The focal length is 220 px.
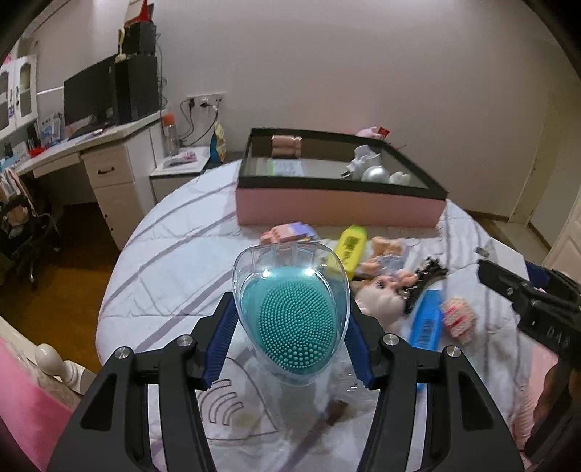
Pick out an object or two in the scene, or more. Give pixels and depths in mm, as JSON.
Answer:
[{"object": "doll", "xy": [381, 298], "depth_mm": 145}, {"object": "striped bedsheet", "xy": [171, 269], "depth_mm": 187}, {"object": "yellow marker", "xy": [350, 247], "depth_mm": 190}, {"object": "pink box", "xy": [337, 207], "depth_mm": 243}, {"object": "blue tube", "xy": [426, 320], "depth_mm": 147}, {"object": "teal bristled brush", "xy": [292, 320], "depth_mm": 85}]

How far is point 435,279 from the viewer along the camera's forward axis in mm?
198

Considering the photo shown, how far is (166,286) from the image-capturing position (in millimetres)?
171

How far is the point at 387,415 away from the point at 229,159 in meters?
1.314

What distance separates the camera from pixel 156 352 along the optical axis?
0.067m

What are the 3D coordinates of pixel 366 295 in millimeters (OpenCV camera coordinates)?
(60, 41, 153)

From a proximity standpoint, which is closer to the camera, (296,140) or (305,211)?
(305,211)

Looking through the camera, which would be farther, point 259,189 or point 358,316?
point 259,189

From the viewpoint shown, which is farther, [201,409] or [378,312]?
[378,312]

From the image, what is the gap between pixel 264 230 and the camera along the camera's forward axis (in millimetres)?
243

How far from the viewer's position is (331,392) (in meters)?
0.118

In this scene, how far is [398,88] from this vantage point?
1.073 m

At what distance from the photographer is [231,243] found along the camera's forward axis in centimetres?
22.2

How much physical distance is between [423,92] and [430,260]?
156.1cm

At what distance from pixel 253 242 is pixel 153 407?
177mm

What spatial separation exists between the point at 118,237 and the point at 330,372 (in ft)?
4.348

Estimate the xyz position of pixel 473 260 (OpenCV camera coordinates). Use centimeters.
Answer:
(25.2, 2.9, 22.0)

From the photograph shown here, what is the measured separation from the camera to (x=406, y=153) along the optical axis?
137.9 cm
